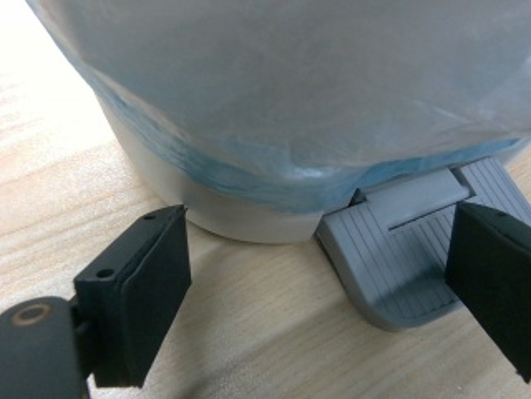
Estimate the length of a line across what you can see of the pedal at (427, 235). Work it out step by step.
True size ≈ 6.0 cm
Endpoints: (347, 292), (510, 178)
Apparent size = √((510 − 347)² + (292 − 178)²) = 199 px
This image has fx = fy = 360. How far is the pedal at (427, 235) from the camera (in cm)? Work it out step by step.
Depth = focal length × true size / apparent size = 360 × 6.0 / 199 = 10.9 cm
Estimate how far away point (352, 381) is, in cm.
9.9
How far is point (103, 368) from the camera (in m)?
0.06
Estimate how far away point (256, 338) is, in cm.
10.3
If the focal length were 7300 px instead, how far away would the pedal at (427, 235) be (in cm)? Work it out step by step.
Depth = focal length × true size / apparent size = 7300 × 6.0 / 199 = 220.1 cm
